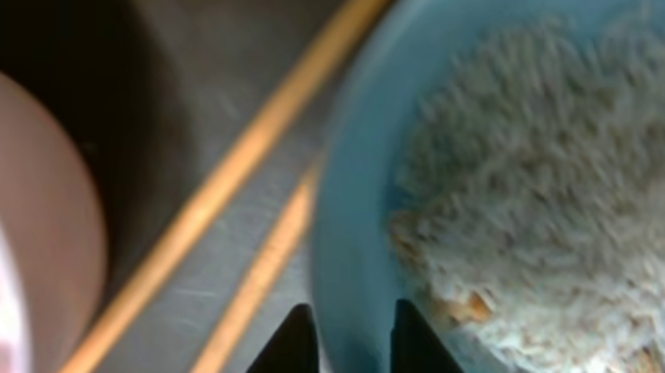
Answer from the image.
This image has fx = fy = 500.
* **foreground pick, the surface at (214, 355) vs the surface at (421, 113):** the surface at (421, 113)
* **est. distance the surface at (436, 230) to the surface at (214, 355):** 7.9 cm
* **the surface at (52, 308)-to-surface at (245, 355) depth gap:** 4.0 cm
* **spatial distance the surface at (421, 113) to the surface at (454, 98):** 0.8 cm
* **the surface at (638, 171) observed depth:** 10.3 cm
